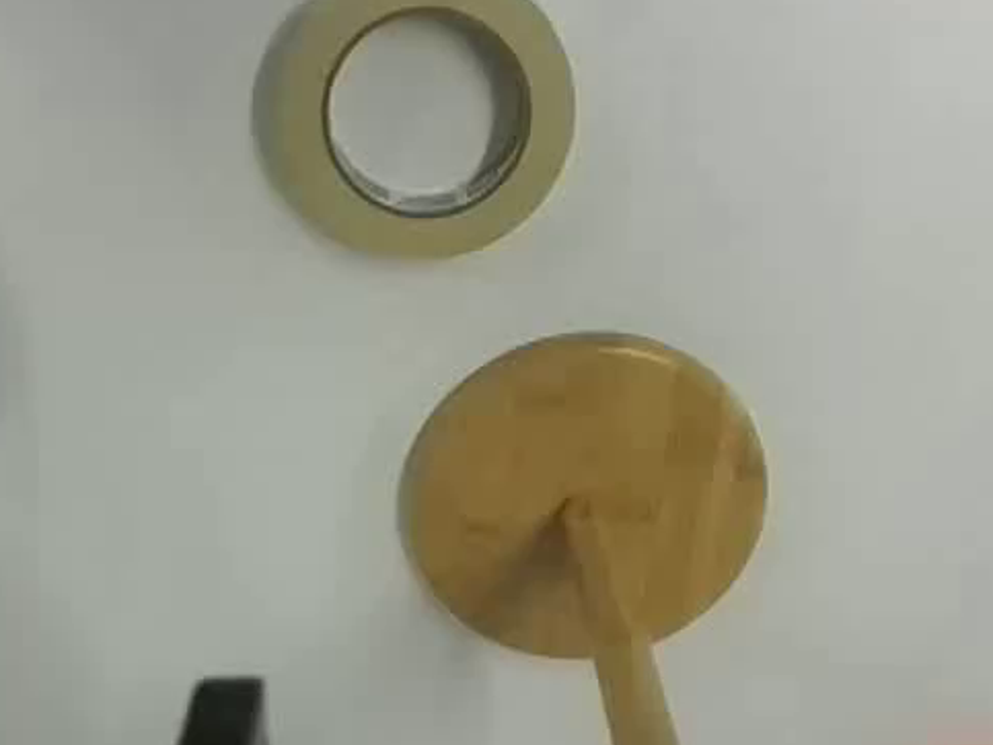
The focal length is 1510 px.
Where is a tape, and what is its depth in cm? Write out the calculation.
Position in the image: (410, 225)
Opposite edges: (258, 104), (574, 104)
Size in the image = 574 - 258 = 316 px
Real size ~ 12.5 cm
Depth = focal length * real size / size in the image = 1510 * 12.5 / 316 = 59.7 cm
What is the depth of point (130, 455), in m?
0.685
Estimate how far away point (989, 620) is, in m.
0.714
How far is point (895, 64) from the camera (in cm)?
59.3
